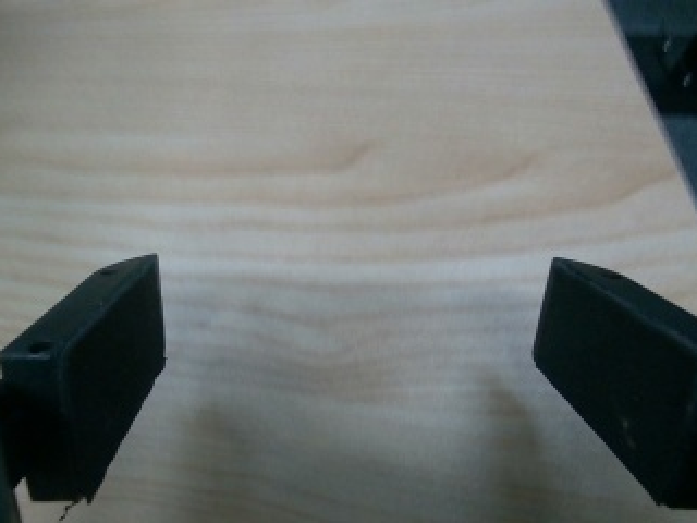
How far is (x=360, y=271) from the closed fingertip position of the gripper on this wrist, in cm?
1.7

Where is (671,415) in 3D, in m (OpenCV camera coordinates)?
(0.044, 0.021, 0.070)

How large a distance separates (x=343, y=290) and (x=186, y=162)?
7.0 cm

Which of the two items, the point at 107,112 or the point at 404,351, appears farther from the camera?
the point at 107,112

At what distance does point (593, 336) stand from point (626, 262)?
58 millimetres

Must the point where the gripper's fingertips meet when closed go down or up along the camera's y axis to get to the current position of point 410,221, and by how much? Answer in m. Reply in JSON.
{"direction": "up", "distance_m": 0.018}

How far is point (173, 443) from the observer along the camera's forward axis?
10.2 cm

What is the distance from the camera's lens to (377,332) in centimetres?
11.9

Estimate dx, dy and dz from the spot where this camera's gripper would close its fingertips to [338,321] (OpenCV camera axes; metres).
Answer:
(0.000, 0.009, 0.007)

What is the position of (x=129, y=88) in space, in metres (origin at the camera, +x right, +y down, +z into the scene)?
(-0.083, -0.066, 0.171)

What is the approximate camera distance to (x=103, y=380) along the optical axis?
6.8 cm

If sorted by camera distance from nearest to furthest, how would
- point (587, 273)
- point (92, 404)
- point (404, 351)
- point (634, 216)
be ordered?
1. point (92, 404)
2. point (587, 273)
3. point (404, 351)
4. point (634, 216)

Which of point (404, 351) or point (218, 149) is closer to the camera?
point (404, 351)

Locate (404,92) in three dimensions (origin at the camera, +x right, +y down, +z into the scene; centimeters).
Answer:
(1.9, -5.9, 16.9)

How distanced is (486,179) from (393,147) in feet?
0.100

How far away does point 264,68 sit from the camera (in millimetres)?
177

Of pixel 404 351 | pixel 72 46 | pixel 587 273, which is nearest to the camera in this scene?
pixel 587 273

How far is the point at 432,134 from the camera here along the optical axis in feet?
0.517

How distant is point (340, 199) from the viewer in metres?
0.142

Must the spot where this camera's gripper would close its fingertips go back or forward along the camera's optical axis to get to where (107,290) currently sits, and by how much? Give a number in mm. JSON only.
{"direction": "back", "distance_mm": 39}

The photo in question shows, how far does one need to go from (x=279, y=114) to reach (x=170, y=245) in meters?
0.062

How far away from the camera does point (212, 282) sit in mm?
125

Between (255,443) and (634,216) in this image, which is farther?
(634,216)

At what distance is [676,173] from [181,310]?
14.8cm

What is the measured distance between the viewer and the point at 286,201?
14.1 cm

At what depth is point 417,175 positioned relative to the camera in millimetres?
147
